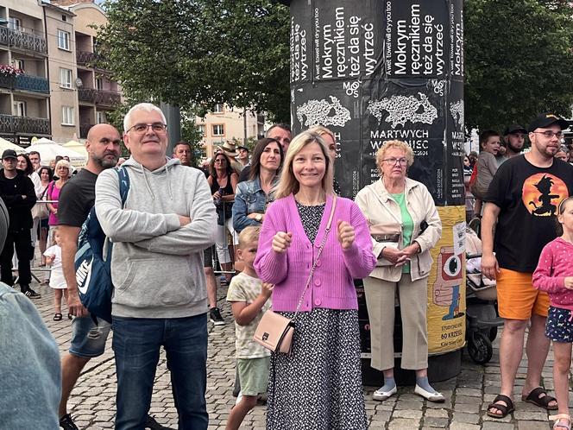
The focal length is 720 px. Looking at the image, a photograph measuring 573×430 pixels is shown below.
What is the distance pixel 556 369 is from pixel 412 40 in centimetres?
267

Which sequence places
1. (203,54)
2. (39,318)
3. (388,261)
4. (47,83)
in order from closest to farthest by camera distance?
(39,318) < (388,261) < (203,54) < (47,83)

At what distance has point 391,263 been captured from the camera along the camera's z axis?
17.6 feet

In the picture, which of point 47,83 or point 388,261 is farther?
point 47,83

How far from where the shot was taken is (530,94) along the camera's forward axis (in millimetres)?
20844

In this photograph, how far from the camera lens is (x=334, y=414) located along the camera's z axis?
3891mm

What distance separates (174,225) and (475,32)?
1656 centimetres

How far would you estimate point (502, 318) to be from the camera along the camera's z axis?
5.90 metres

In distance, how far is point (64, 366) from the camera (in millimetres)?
4754

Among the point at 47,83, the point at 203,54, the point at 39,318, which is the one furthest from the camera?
the point at 47,83

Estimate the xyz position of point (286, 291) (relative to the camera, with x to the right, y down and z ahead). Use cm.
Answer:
(0, 42, 398)

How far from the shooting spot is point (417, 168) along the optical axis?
5738mm

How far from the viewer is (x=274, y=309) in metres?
4.04

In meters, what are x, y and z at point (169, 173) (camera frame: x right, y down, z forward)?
(-0.64, -0.23, 3.93)

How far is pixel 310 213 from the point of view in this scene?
404cm

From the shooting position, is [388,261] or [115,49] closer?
[388,261]

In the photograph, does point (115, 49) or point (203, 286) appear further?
point (115, 49)

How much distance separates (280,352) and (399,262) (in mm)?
1729

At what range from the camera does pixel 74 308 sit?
178 inches

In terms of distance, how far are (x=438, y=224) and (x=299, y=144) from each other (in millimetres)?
1877

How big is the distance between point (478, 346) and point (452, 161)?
71.3 inches

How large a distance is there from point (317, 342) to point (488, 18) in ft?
53.7

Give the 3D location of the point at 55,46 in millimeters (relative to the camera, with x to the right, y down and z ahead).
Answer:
(-18097, -13226, 56062)
